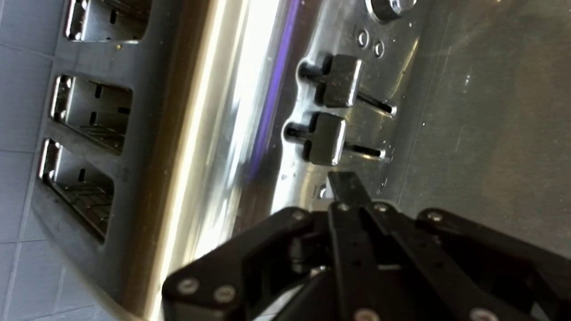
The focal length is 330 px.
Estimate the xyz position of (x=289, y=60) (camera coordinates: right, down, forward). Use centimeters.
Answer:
(0.2, -5.3, 17.4)

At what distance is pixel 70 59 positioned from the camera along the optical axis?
0.853 ft

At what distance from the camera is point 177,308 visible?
78 millimetres

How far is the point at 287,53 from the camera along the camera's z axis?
17.3cm

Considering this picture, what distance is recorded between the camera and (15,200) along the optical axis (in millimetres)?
337

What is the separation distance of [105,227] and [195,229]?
8.8 cm

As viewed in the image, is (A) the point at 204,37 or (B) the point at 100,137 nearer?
(A) the point at 204,37

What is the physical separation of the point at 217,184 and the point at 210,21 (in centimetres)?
8.1

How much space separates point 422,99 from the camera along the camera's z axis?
285 millimetres

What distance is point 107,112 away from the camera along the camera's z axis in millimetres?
306

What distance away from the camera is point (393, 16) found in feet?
0.68

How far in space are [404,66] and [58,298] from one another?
45.2cm

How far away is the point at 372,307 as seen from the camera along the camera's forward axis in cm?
7.1

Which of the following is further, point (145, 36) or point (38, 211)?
point (38, 211)

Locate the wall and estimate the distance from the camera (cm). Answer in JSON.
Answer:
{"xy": [27, 103], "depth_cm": 32.6}

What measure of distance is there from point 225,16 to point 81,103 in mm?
201

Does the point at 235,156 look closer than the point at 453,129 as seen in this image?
Yes

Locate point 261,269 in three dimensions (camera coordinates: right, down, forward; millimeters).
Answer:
(-7, 33, 99)
